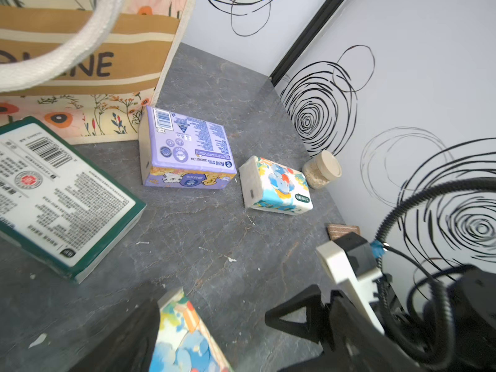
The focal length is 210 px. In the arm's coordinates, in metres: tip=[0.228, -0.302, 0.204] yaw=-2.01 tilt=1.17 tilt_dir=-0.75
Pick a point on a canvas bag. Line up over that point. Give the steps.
Canvas bag: at (90, 104)
Going straight down, the gripper lands at: (138, 327)
Error right in the picture ≈ -0.127 m
Error up in the picture ≈ 0.211 m
Picture right, in the arm's axes = (cos(yaw), sin(yaw)) = (cos(-2.01), sin(-2.01)) = (-0.425, -0.905)
Picture up, in the arm's axes = (-sin(yaw), cos(yaw)) = (0.905, -0.425)
Move = error right × picture right + error up × picture up = -0.127 × (-0.425, -0.905) + 0.211 × (0.905, -0.425) = (0.245, 0.025) m
New position = tip + move = (0.228, -0.302) + (0.245, 0.025) = (0.473, -0.277) m
Length of the move = √(0.245² + 0.025²) = 0.246 m
Lined up to begin with (within 0.02 m)? 0.246 ≥ 0.02, so no
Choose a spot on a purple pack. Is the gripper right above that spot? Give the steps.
Purple pack: at (187, 158)
Going straight down, the gripper lands at: (138, 327)
Error right in the picture ≈ 0.000 m
Error up in the picture ≈ 0.189 m
Picture right, in the arm's axes = (cos(yaw), sin(yaw)) = (cos(-2.01), sin(-2.01)) = (-0.425, -0.905)
Picture up, in the arm's axes = (-sin(yaw), cos(yaw)) = (0.905, -0.425)
Move = error right × picture right + error up × picture up = 0.000 × (-0.425, -0.905) + 0.189 × (0.905, -0.425) = (0.171, -0.080) m
New position = tip + move = (0.228, -0.302) + (0.171, -0.080) = (0.399, -0.382) m
Length of the move = √(0.171² + (-0.080)²) = 0.189 m
Lined up (within 0.02 m)? 0.189 ≥ 0.02, so no
